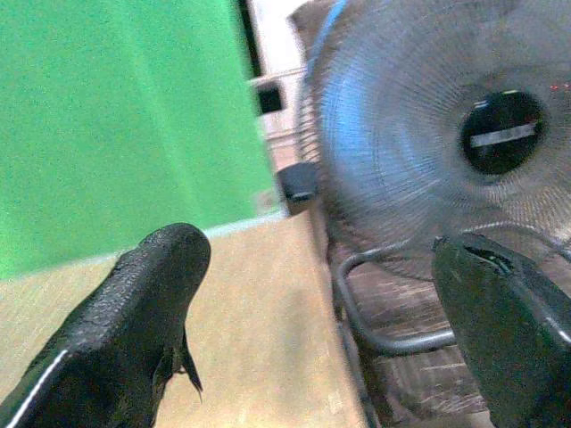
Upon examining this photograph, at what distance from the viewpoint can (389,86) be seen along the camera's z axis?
0.362 meters

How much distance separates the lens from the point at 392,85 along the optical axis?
14.19 inches

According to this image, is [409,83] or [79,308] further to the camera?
[409,83]

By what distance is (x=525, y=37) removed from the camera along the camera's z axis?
12.89 inches

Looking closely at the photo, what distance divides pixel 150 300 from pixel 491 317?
0.070 meters

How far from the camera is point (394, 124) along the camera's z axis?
1.241 feet

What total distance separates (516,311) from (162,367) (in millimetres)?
70

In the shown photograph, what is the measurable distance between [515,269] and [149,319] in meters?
0.072

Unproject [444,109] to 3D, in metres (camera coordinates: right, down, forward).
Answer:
(0.157, -0.105, 0.364)

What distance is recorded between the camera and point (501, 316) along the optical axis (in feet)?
0.240

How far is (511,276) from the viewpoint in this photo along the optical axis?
7.1 cm

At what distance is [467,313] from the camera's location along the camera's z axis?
86 mm

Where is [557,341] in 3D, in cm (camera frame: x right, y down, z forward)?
(4.3, 2.0, 5.8)

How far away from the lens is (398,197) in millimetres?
412

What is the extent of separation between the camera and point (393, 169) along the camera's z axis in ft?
1.309

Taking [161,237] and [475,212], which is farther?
[475,212]

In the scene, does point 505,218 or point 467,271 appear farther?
point 505,218

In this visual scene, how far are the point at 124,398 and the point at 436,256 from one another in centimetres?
8.0

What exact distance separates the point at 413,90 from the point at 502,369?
33.6cm

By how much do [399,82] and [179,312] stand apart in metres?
0.342

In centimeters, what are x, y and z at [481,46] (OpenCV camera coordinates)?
(18.0, -15.6, 33.7)
